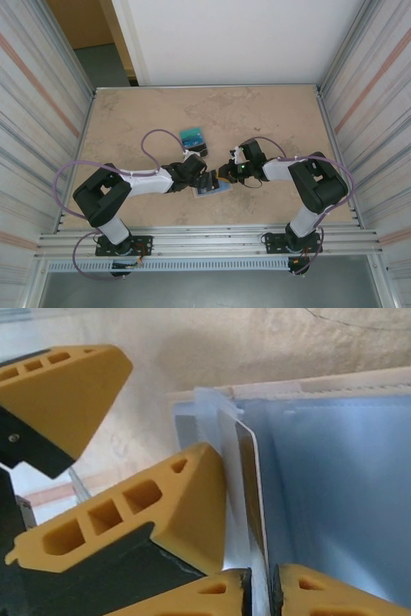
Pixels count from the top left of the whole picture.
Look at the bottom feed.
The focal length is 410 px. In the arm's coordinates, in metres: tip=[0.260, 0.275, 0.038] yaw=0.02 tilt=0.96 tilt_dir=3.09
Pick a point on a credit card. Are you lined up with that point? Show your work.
Credit card: pixel (251, 492)
Spot straight below the gripper: (336, 548)
Offset right in the image ≈ -0.026 m
Offset up in the image ≈ 0.008 m
Image right, in the arm's axes = (cos(yaw), sin(yaw)) = (cos(0.02), sin(0.02)) = (1.000, 0.020)
Image up, in the arm's axes = (-sin(yaw), cos(yaw)) = (-0.020, 1.000)
Move = offset right × image right + offset up × image up = -0.026 × (1.000, 0.020) + 0.008 × (-0.020, 1.000) = (-0.026, 0.007) m
Target = tip + move = (0.260, 0.275) + (-0.026, 0.007) = (0.234, 0.282) m
Distance to move = √((-0.026)² + 0.007²) = 0.027 m
Lined up (within 0.02 m)? 0.027 ≥ 0.02, so no
